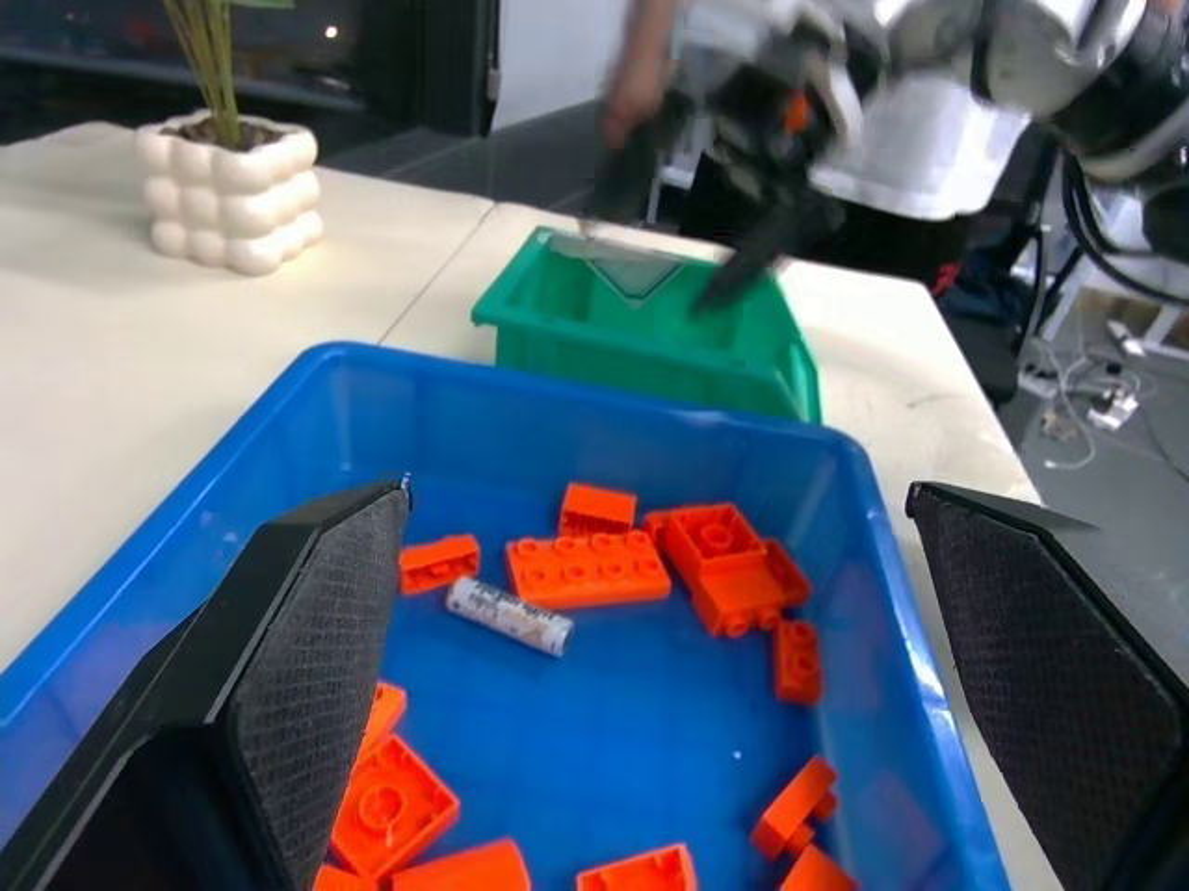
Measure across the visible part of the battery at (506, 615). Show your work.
Physical size ≈ 4.8 cm
Edges: (446, 590), (566, 640)
Size in the image = √((566 - 446)² + (640 - 590)²) = 130 px
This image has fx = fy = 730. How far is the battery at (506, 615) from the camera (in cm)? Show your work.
Distance from the camera = focal length · physical size / size in the image = 730 · 4.8 / 130 = 27.0 cm
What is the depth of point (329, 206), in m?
0.63
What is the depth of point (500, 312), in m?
0.33
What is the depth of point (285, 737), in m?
0.06
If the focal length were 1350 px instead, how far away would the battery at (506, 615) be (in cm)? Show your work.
Distance from the camera = focal length · physical size / size in the image = 1350 · 4.8 / 130 = 49.8 cm
